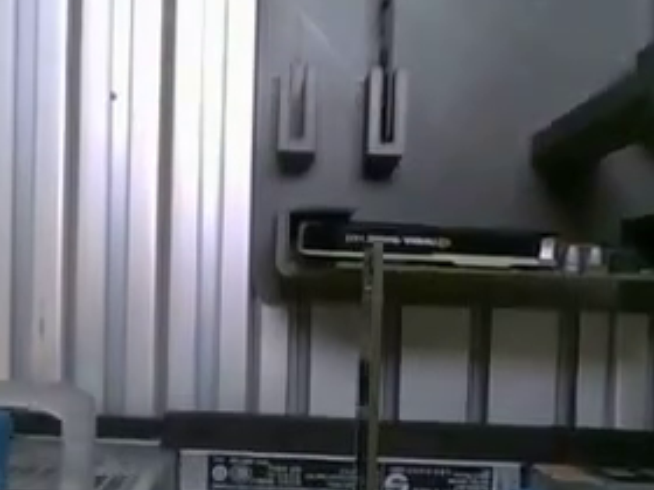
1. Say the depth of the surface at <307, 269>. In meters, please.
0.351 meters
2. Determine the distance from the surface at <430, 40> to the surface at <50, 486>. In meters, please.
0.248 meters
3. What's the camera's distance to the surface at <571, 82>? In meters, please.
0.408 meters
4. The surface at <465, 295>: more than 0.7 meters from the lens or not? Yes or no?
no
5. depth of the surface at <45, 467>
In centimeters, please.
26.6 centimeters
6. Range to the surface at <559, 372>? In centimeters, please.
40.7 centimeters
